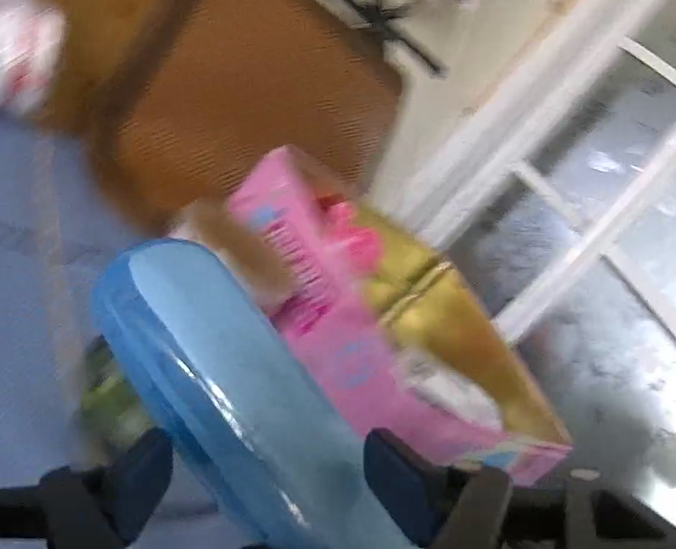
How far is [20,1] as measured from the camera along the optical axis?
291 millimetres

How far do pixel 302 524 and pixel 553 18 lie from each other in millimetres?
797

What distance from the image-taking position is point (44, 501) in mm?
74

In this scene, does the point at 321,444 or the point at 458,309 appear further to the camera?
the point at 458,309

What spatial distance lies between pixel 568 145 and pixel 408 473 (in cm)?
71.4

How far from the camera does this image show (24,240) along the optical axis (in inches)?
9.97

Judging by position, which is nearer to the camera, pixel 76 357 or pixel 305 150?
pixel 76 357

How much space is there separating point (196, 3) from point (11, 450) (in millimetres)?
392

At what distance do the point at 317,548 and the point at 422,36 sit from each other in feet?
2.03

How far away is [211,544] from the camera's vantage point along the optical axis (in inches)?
7.71

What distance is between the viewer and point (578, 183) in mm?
681

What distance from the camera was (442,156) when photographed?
0.77 metres

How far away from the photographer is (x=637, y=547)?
6.5 centimetres

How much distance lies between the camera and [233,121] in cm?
49.6

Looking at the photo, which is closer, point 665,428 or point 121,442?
point 121,442

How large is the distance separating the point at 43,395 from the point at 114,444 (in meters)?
0.04

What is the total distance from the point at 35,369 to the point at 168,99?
31.7 centimetres

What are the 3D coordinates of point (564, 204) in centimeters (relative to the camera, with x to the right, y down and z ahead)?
(31.4, -9.9, 68.7)

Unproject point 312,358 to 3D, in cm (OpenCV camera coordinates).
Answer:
(-1.6, 5.3, 33.2)

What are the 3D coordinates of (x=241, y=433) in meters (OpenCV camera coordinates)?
(-0.024, 0.040, 0.130)

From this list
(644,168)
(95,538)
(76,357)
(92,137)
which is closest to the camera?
(95,538)

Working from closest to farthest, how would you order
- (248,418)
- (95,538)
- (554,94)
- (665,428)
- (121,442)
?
(95,538) → (248,418) → (121,442) → (665,428) → (554,94)

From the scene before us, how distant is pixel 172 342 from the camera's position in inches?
5.31
